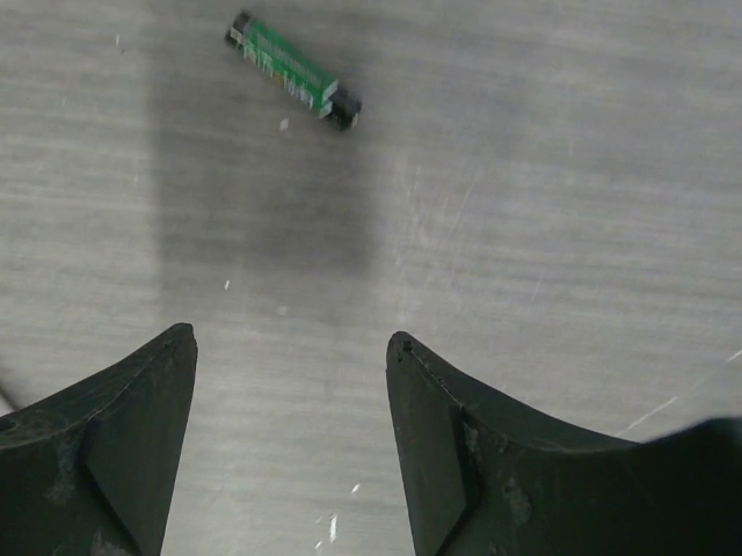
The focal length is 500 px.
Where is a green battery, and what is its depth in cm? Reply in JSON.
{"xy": [266, 49], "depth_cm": 14.0}
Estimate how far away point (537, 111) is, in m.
0.152
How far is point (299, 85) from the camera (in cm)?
14.1
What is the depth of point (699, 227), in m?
0.168
